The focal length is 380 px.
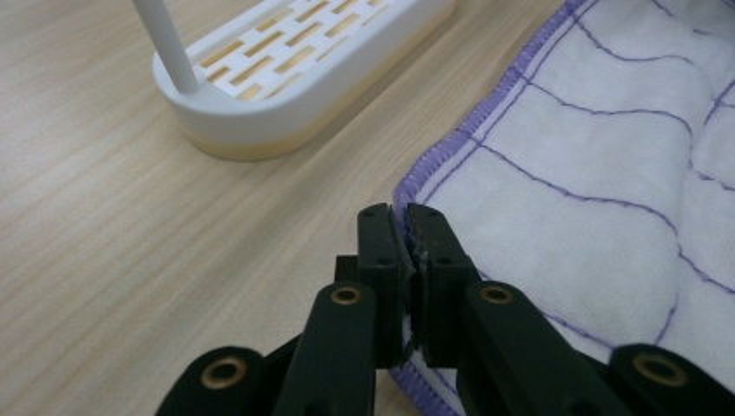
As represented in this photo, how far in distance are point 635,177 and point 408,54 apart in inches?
4.27

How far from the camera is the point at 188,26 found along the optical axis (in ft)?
0.617

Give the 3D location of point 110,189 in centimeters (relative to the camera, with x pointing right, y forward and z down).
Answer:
(-9.4, 13.6, -0.7)

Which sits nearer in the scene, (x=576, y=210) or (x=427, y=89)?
(x=576, y=210)

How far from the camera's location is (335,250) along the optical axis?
125 mm

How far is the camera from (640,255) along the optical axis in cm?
10.4

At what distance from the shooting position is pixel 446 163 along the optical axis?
0.441 feet

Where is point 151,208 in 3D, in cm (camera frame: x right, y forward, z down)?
(-7.6, 13.2, 0.0)

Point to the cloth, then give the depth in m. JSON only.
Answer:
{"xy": [590, 174], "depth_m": 0.132}

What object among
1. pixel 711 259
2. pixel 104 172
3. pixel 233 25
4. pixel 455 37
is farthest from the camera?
pixel 455 37

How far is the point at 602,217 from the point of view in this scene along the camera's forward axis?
11.6 centimetres

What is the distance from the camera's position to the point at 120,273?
12.0 cm

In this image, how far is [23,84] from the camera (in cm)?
16.4

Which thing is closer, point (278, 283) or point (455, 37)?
point (278, 283)

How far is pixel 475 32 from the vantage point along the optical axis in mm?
190

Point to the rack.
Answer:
[286,78]

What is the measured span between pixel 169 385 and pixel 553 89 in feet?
0.602

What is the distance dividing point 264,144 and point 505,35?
13.5 cm

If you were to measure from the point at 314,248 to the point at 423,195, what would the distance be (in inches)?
1.58
